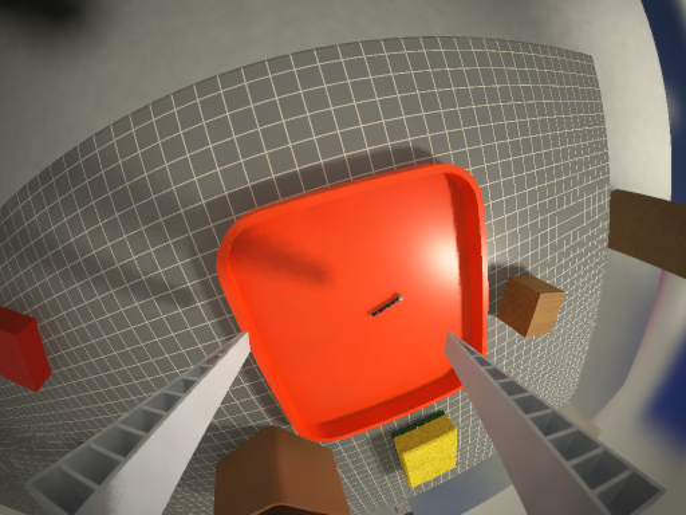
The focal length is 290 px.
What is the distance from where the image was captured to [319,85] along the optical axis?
0.477ft

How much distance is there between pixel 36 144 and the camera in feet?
2.170

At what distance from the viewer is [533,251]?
0.222 meters

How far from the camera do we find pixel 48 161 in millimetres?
707

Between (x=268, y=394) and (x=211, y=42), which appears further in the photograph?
(x=211, y=42)

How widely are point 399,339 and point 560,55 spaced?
30.1 centimetres

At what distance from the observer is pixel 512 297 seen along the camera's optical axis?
0.214 meters

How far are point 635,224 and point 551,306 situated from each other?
169.2cm

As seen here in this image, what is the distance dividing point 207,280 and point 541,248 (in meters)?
0.273

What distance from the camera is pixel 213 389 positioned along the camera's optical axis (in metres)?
0.099

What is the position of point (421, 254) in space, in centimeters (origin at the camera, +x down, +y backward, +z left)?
(-0.2, -18.9, -5.2)

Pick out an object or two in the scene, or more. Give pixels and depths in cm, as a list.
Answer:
- sponge [426, 448]: 22.3 cm
- block [31, 349]: 12.4 cm
- bin [279, 478]: 16.1 cm
- tray [347, 278]: 18.2 cm
- bolt [386, 306]: 19.1 cm
- cube [529, 305]: 19.5 cm

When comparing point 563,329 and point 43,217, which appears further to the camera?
point 563,329

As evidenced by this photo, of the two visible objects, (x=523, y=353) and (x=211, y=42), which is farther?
(x=211, y=42)

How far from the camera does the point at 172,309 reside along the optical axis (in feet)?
0.534

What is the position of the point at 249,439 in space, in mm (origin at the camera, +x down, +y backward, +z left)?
(156, -208, 80)

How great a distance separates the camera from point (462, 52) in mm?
156

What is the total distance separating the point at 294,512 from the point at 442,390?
188 mm
